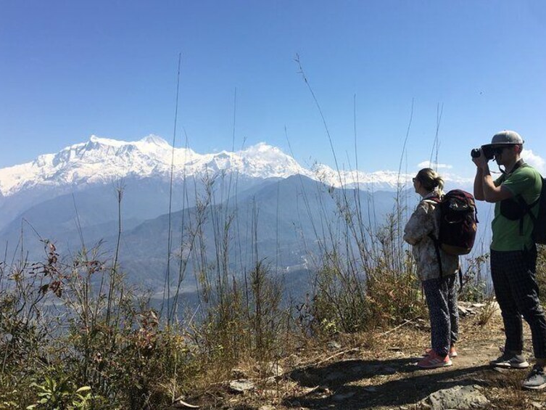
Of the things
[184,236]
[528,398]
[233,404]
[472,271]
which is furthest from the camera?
[472,271]

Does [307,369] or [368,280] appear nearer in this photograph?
[307,369]

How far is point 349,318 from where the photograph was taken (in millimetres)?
4404

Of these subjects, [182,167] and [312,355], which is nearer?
[312,355]

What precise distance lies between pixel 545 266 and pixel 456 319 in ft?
11.1

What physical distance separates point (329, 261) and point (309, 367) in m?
1.55

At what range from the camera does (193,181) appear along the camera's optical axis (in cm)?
461

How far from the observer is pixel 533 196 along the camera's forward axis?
8.39 feet

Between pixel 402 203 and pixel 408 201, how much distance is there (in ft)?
1.71

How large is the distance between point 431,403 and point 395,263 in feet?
7.93

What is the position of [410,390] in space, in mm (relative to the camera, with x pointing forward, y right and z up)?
(2699, 988, -1338)

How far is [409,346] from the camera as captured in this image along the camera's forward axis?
12.3 feet

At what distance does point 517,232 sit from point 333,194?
102 inches

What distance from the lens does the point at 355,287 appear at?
14.8ft

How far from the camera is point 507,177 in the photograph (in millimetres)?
2695

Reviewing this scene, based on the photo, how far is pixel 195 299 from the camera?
4372 mm

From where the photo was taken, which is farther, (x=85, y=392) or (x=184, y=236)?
(x=184, y=236)

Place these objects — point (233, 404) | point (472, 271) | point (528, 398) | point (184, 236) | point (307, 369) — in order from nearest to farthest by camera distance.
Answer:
point (528, 398) < point (233, 404) < point (307, 369) < point (184, 236) < point (472, 271)

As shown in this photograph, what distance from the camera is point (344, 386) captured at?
9.74 ft

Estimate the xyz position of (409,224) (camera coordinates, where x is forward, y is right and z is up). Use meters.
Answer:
(3.06, 1.11, -0.16)

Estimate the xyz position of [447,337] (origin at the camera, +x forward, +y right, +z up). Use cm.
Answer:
(305, 143, -108)

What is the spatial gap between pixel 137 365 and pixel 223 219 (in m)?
2.27

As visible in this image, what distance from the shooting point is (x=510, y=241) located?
2.62 m
